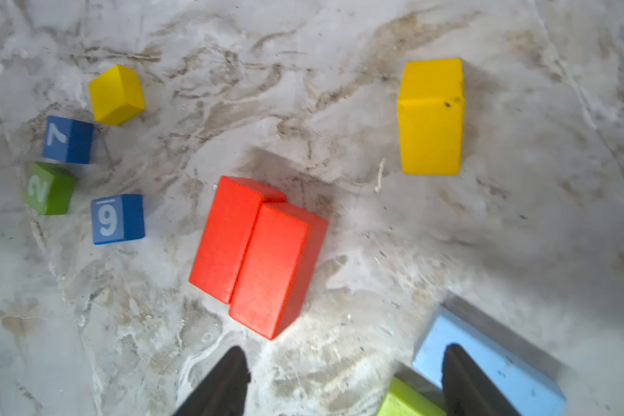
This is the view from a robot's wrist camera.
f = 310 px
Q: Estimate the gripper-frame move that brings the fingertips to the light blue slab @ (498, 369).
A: right by 71 mm, down by 45 mm, forward by 27 mm
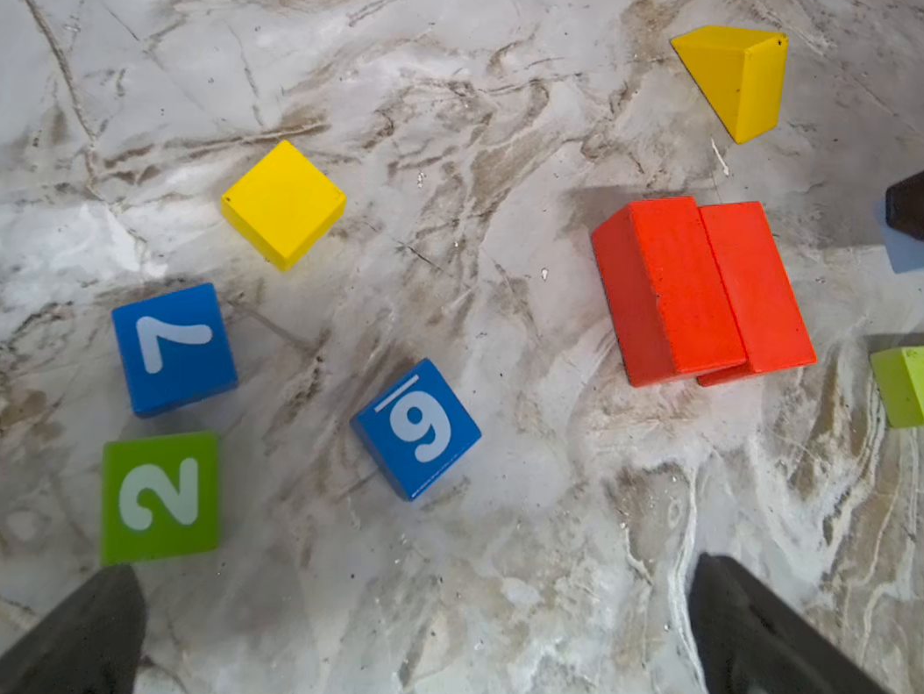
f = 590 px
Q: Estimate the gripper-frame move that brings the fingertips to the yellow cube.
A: left by 44 mm, up by 15 mm, forward by 125 mm
